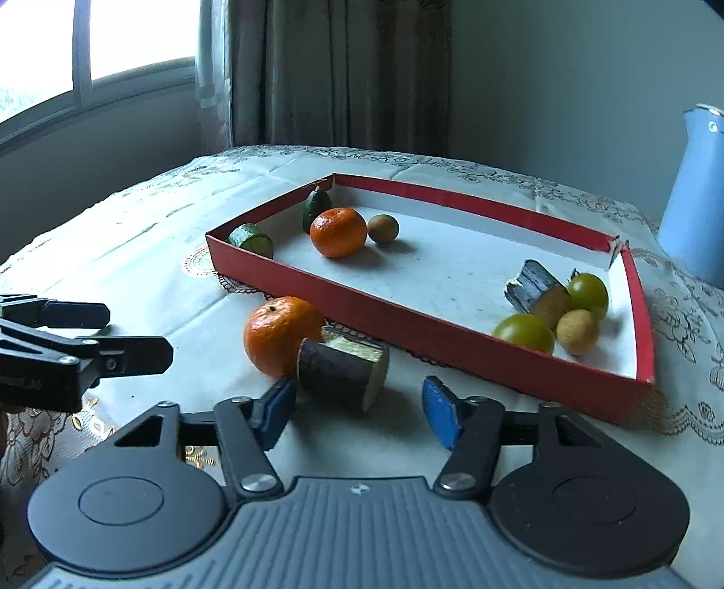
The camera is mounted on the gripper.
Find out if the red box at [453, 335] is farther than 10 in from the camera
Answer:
no
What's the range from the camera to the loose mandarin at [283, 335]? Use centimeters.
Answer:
The z-distance from the camera to the loose mandarin at [283, 335] is 15.6 cm.
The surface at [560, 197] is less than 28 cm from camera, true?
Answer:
no
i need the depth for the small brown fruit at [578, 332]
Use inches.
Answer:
The distance from the camera to the small brown fruit at [578, 332] is 6.7 in.
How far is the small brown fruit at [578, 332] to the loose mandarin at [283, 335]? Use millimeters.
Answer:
The small brown fruit at [578, 332] and the loose mandarin at [283, 335] are 166 mm apart.
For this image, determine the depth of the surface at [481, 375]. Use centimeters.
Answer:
Along the camera's viewing axis, the surface at [481, 375] is 17.1 cm out.
